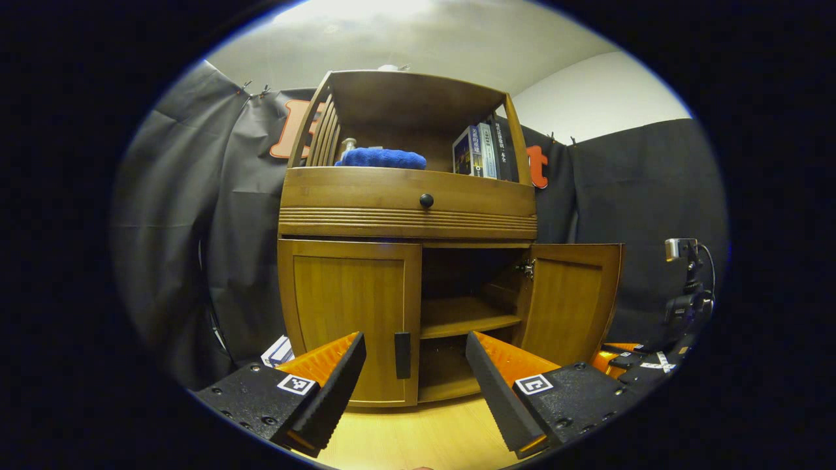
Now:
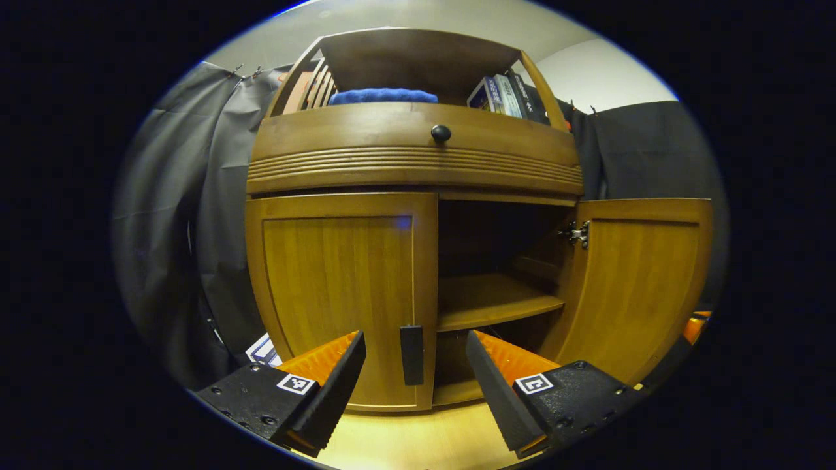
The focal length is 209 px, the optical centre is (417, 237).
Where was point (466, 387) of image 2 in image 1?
[446, 388]
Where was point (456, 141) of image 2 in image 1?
[437, 205]
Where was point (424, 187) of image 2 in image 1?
[413, 240]
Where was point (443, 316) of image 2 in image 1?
[424, 328]
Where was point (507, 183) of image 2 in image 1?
[473, 234]
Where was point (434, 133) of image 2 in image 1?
[421, 200]
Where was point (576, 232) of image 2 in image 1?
[528, 267]
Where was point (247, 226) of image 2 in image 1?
[279, 259]
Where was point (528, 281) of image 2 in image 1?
[495, 303]
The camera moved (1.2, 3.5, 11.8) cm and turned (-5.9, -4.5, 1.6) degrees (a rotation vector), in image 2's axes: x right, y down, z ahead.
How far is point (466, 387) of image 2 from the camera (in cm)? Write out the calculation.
In image 1: (446, 388)
Lens distortion: too large to triangulate
Depth by eye: about 35.5 cm
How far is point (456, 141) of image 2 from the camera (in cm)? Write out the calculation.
In image 1: (437, 205)
Lens distortion: too large to triangulate
Depth by eye: about 24.0 cm
